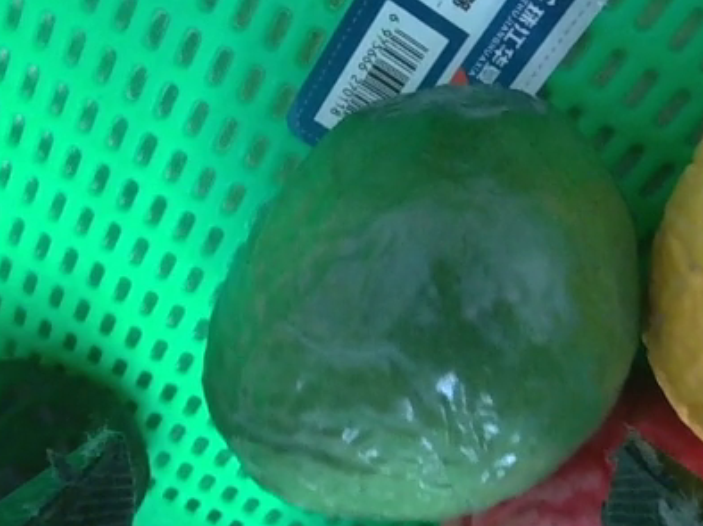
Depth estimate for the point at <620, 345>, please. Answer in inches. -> Looking through the camera, the point at <620, 345> is about 3.6 inches away.
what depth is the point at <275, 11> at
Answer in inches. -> The camera sees the point at <275, 11> at a depth of 4.8 inches.
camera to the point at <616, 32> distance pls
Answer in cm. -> The point at <616, 32> appears at a camera distance of 11.4 centimeters.
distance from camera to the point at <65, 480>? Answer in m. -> In this image, the depth of the point at <65, 480> is roughly 0.080 meters.
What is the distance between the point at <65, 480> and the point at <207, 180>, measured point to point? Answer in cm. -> Measured in 3D, the distance from the point at <65, 480> to the point at <207, 180> is 7.5 centimeters.
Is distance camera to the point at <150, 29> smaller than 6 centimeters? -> no
